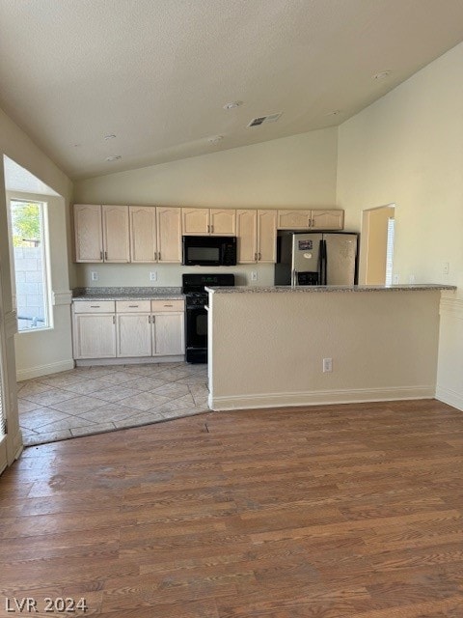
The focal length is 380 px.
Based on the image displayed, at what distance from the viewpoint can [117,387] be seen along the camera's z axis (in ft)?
13.8

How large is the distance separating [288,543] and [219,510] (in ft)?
1.40

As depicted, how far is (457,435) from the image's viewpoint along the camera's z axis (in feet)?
9.92

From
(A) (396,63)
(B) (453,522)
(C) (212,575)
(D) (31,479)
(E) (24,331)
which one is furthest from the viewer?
(E) (24,331)

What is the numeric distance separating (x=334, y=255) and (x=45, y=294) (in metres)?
3.81

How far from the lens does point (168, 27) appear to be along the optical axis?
6.74 ft

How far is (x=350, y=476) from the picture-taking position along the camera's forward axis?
244 centimetres

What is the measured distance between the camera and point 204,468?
2.54 m

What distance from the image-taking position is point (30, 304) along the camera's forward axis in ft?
15.1

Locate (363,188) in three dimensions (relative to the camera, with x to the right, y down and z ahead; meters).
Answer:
(1.81, -1.65, 5.20)

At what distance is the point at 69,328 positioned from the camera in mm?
4945

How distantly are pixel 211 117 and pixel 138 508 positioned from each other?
3480 mm

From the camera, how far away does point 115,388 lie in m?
4.16

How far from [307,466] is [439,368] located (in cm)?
211

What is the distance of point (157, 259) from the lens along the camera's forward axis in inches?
208

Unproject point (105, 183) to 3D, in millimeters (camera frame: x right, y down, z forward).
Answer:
(-1779, -1765, 5352)

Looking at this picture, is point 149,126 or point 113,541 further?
point 149,126

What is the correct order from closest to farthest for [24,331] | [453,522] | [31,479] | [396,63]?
[453,522] → [31,479] → [396,63] → [24,331]

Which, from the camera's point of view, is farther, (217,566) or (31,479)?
(31,479)

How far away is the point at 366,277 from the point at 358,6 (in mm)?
3519

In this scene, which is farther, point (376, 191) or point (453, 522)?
point (376, 191)

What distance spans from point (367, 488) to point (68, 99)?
3263mm

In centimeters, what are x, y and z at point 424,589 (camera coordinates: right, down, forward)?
(81, 118, 159)
